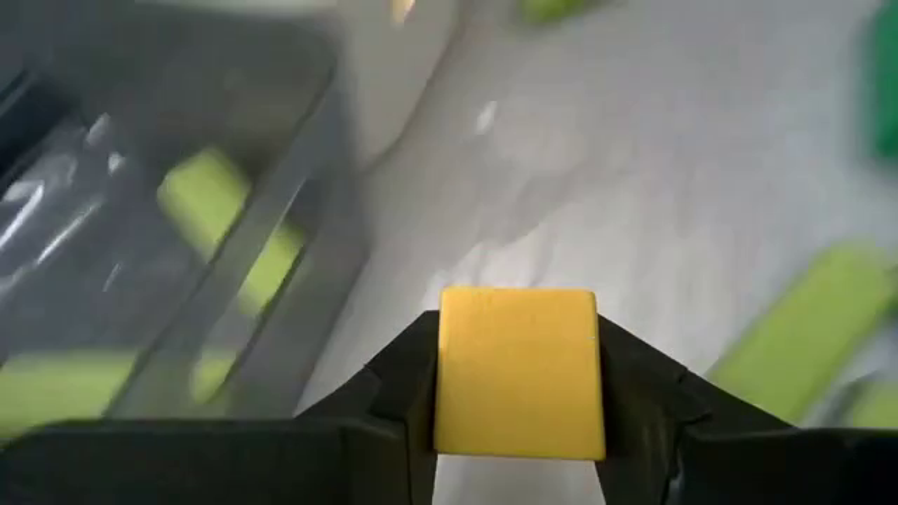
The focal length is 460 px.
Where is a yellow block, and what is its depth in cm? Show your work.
Position in the image: (519, 386)
Edges: (519, 456), (522, 289)
Size in the image = sqrt((522 - 519)^2 + (456 - 289)^2) = 167 px
True size: about 3.0 cm
Depth = focal length * true size / size in the image = 460 * 3.0 / 167 = 8.3 cm
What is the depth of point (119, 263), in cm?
18.7
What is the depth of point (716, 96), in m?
0.21
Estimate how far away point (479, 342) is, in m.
0.08
